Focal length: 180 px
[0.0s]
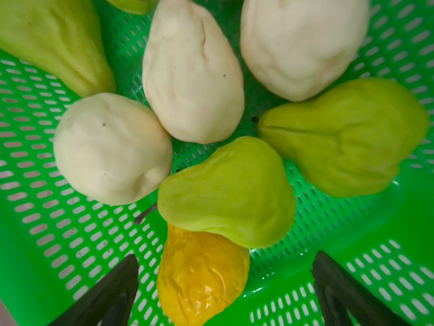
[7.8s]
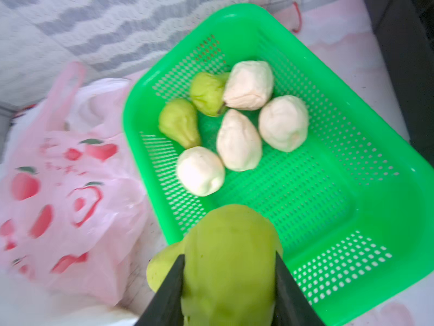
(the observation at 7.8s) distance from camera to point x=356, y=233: 225 mm
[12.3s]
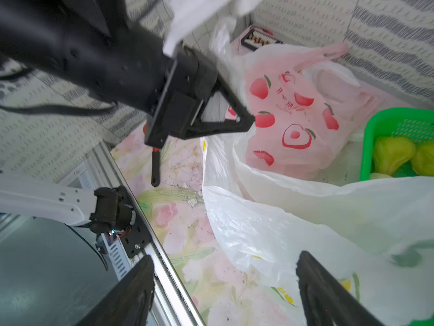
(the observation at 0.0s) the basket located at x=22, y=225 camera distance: 108 mm
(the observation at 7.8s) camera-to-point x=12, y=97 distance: 567 mm
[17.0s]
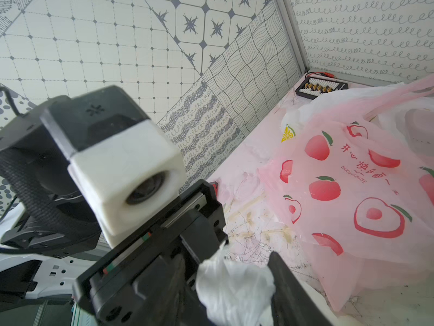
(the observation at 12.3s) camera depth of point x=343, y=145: 392 mm
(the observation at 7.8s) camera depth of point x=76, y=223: 304 mm
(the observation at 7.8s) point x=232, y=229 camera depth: 84 mm
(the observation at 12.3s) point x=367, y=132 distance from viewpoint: 358 mm
